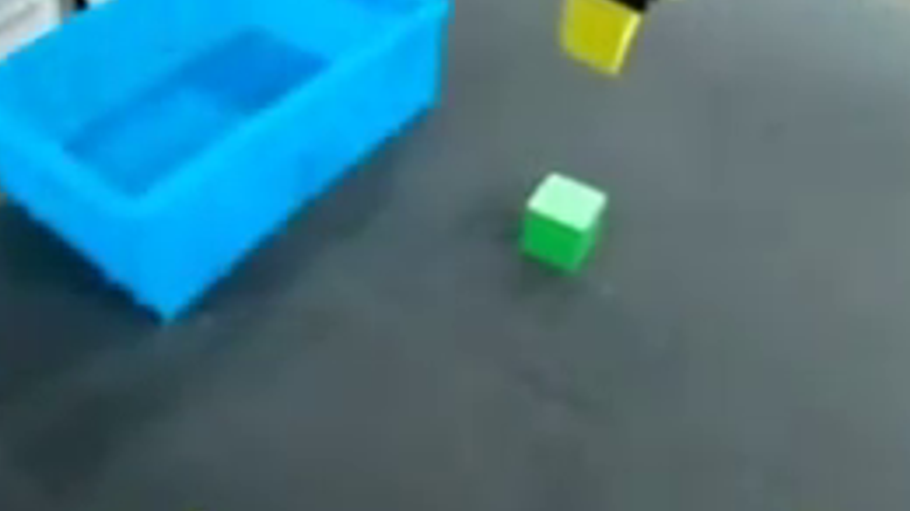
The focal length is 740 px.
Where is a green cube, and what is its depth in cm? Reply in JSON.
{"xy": [561, 225], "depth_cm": 34.5}
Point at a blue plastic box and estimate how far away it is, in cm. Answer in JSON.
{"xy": [215, 110], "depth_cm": 41.5}
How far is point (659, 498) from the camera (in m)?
0.28
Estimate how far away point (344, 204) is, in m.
0.38
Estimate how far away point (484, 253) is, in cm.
36.2
